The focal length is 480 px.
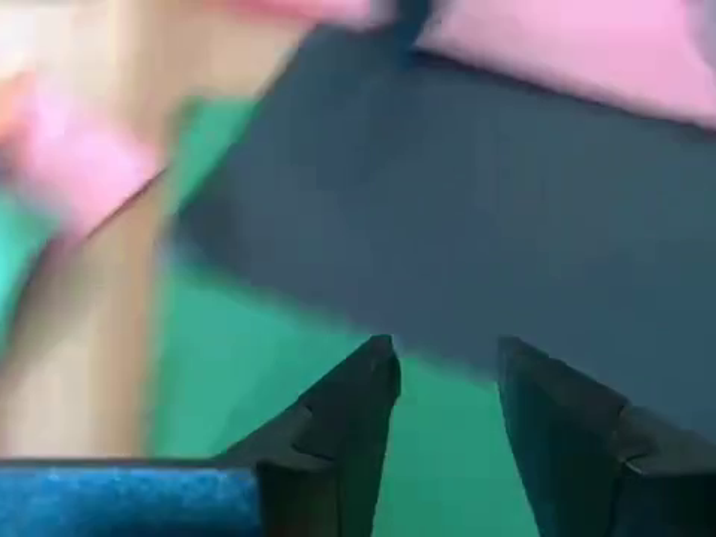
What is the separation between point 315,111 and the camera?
0.213 m

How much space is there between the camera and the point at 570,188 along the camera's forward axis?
0.718 feet

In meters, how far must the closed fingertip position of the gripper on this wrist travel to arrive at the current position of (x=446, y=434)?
0.054

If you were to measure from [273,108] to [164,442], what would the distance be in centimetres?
13.8

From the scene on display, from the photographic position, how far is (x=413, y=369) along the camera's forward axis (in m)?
0.160

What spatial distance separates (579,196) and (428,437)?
0.137 metres

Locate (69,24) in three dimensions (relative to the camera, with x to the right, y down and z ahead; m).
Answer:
(-0.121, -0.103, 0.213)

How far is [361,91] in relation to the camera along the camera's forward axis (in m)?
0.225

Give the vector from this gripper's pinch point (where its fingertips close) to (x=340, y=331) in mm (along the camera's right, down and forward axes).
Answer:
(-25, 1, 54)

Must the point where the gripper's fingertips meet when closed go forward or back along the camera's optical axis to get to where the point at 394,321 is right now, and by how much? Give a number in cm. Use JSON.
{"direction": "forward", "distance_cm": 6.0}

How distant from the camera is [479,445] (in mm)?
151

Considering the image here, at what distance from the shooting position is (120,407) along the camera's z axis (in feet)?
0.458

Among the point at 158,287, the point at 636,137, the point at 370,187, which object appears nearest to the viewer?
the point at 158,287

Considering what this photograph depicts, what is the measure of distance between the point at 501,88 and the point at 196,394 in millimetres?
206

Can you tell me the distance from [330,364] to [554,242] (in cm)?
11.0

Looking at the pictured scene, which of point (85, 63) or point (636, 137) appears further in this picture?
point (636, 137)

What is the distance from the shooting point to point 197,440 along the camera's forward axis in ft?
0.454

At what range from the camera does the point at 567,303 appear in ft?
0.608

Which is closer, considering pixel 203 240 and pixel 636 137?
pixel 203 240

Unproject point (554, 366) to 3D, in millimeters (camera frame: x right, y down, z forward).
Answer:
(35, 17, 83)

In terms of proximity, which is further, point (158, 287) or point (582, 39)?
point (582, 39)

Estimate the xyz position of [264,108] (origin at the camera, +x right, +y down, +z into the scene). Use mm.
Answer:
(-39, -68, 208)

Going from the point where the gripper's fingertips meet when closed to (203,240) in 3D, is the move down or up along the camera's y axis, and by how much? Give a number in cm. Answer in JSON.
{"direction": "up", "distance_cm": 2.9}

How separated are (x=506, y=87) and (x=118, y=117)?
0.597ft

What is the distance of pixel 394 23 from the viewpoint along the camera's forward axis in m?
0.250

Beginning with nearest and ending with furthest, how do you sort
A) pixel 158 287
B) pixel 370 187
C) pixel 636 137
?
1. pixel 158 287
2. pixel 370 187
3. pixel 636 137

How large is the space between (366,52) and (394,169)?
0.244 feet
